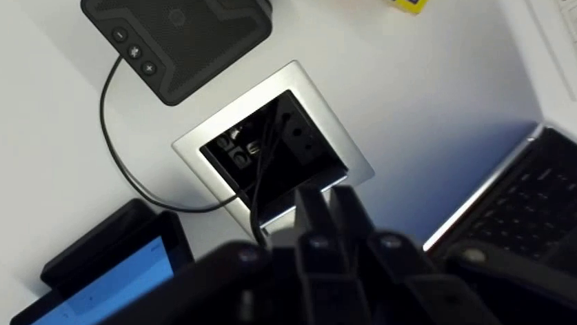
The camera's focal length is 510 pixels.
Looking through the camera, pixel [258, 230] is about 23.0 inches away.
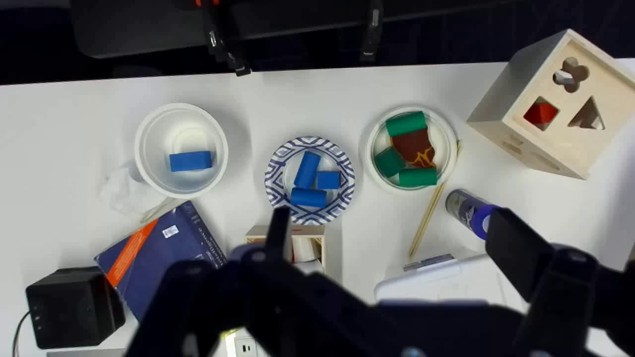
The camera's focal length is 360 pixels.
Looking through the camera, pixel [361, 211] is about 25.3 inches away.
